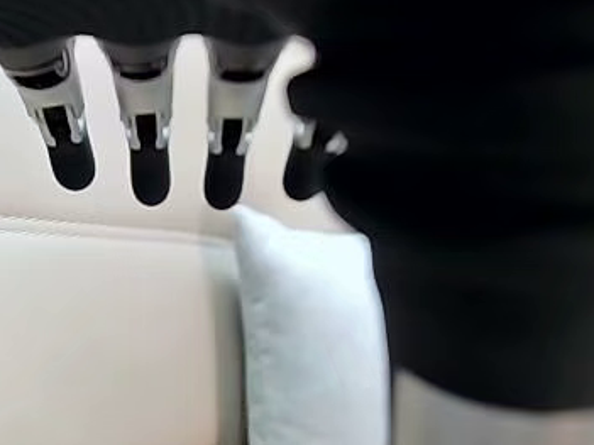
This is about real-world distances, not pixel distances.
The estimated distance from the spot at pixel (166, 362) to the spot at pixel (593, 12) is 36.6 cm.
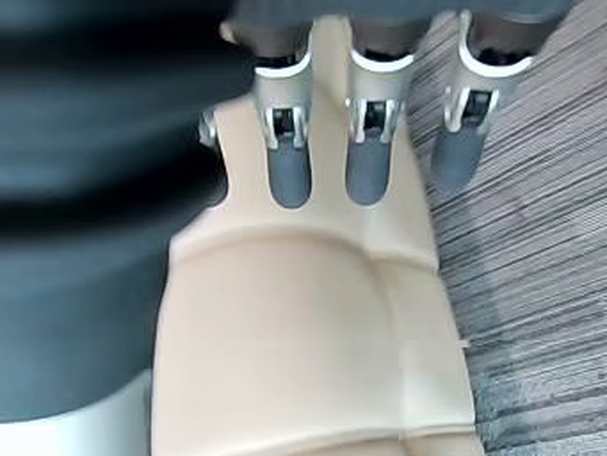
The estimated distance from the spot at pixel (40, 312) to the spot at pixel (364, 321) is 49.0 cm.
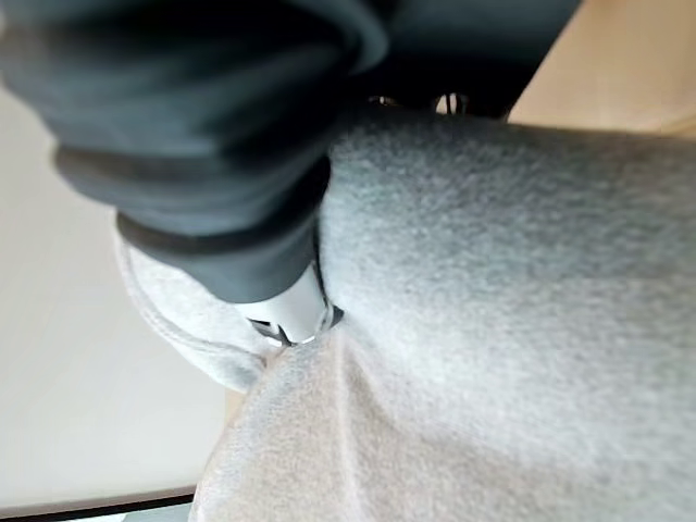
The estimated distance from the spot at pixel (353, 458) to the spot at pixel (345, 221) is 8.0 cm.
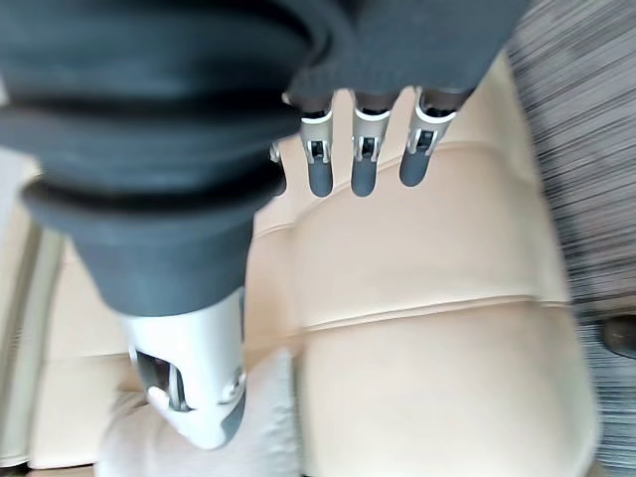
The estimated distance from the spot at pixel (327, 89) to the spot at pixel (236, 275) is 5.0 cm.
